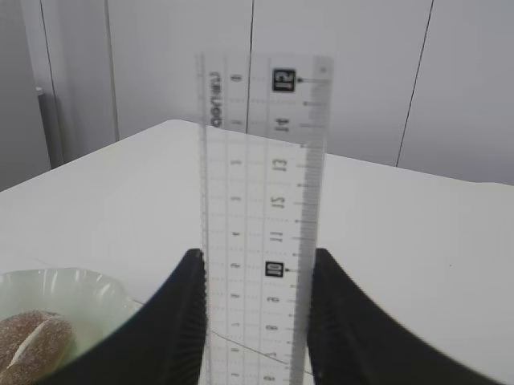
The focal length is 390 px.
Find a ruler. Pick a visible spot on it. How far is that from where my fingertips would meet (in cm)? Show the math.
Where the fingertips would meet: pixel (254, 260), depth ≈ 12.1 cm
Ruler: pixel (265, 103), depth ≈ 9.0 cm
Forward = object depth − fingertip depth = 9.0 − 12.1 = -3.1 cm
Right of the fingertips ≈ 0.3 cm
Down from the fingertips ≈ -4.2 cm
Straight-line distance = √(forward² + right² + down²) = √((-3.1)² + 0.3² + (-4.2)²) = 5.2 cm
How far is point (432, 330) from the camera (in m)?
0.45
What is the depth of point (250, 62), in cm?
8.7
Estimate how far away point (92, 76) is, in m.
1.26
